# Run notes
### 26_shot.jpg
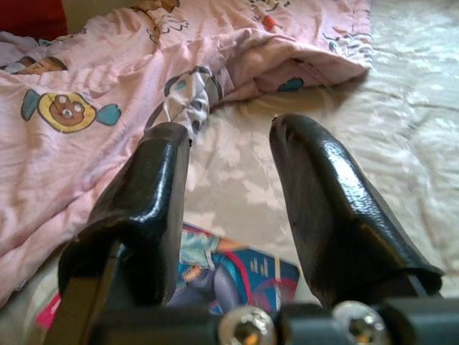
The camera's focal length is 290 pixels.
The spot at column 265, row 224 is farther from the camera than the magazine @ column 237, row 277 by 0.06 m.
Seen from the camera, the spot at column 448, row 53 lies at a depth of 0.65 m.
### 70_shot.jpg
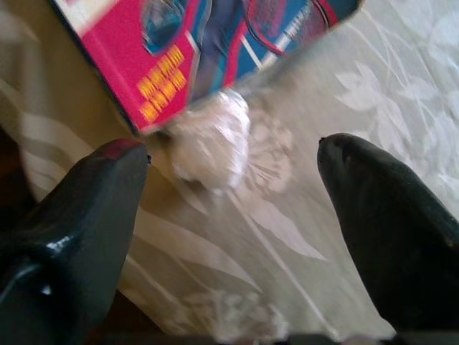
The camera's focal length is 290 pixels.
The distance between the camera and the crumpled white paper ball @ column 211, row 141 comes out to 0.13 m.
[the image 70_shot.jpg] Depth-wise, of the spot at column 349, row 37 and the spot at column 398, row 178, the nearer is the spot at column 398, row 178.
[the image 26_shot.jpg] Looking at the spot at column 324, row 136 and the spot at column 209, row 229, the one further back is the spot at column 209, row 229.
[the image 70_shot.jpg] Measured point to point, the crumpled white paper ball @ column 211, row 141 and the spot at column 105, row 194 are 0.07 m apart.
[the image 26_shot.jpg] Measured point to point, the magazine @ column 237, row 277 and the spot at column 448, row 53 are 0.72 m apart.
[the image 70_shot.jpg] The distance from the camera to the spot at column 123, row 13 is 0.12 m.
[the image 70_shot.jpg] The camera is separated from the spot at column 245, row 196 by 0.16 m.
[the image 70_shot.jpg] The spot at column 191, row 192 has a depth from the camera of 0.15 m.
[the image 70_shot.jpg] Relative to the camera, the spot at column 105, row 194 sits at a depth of 0.07 m.
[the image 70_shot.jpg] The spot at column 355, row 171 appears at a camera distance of 0.08 m.
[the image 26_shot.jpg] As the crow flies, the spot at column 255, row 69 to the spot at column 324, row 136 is 0.44 m.
